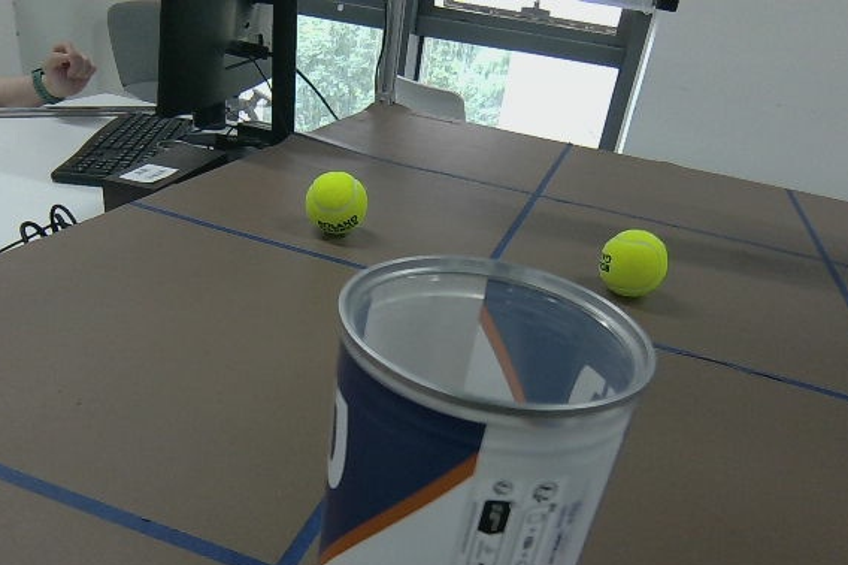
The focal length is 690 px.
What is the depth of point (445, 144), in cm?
121.1
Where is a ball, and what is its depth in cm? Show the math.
Location: (633, 265)
Endpoints: (633, 229), (633, 296)
Apparent size = 296 - 229 = 67 px
True size ≈ 6.9 cm
Distance from the camera = focal length × true size / apparent size = 690 × 6.9 / 67 = 71.1 cm
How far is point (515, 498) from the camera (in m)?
0.153
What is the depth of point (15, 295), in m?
0.574
